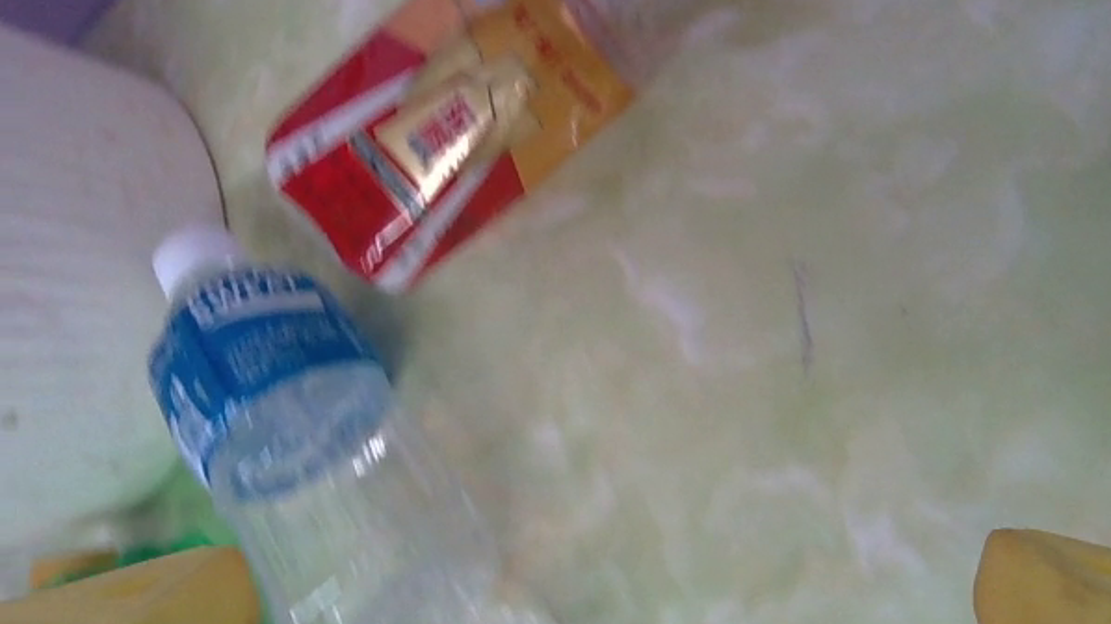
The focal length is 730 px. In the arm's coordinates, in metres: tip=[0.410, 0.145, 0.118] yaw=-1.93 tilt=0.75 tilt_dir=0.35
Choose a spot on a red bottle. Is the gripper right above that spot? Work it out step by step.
Red bottle: at (448, 145)
Where the gripper would land: (826, 475)
Error right in the picture ≈ -0.072 m
Error up in the picture ≈ 0.083 m
Picture right, in the arm's axes = (cos(yaw), sin(yaw)) = (cos(-1.93), sin(-1.93)) = (-0.352, -0.936)
Picture up, in the arm's axes = (-sin(yaw), cos(yaw)) = (0.936, -0.352)
Move = error right × picture right + error up × picture up = -0.072 × (-0.352, -0.936) + 0.083 × (0.936, -0.352) = (0.103, 0.038) m
Target = tip + move = (0.410, 0.145) + (0.103, 0.038) = (0.513, 0.183) m
Length of the move = √(0.103² + 0.038²) = 0.110 m
Lined up (within 0.02 m)? 0.110 ≥ 0.02, so no
